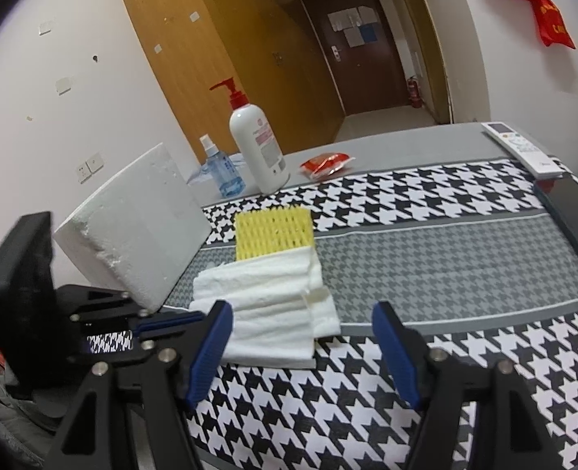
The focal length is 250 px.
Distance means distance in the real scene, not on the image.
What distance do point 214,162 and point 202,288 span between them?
308 mm

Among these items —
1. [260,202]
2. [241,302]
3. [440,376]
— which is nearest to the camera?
[440,376]

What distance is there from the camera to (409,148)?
0.357m

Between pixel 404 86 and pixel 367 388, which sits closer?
pixel 367 388

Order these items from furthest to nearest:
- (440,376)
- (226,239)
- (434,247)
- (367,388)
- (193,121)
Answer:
(193,121)
(226,239)
(434,247)
(367,388)
(440,376)

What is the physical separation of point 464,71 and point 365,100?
2.523m

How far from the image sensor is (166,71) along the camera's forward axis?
1.276 meters

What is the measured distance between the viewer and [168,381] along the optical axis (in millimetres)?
62

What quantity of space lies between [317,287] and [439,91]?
2.779 metres

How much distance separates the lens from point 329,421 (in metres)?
0.125

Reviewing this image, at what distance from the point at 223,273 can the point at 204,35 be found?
154.9cm

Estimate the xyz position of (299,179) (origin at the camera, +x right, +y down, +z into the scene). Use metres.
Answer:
(0.016, -0.091, 0.410)

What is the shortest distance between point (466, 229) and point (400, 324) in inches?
6.44

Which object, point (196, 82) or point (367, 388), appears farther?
point (196, 82)

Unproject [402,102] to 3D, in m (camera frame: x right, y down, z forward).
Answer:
(1.645, -1.956, 3.054)

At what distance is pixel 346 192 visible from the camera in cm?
32.3

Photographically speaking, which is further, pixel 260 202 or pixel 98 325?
pixel 260 202

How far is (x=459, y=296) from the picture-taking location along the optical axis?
15.2 centimetres

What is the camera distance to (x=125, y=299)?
6.45 inches

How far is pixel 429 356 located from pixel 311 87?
2.753 m

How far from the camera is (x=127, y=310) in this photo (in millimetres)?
156

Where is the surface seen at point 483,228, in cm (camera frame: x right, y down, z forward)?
(18.2, -0.7, 18.4)

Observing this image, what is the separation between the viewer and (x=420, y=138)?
1.221 ft
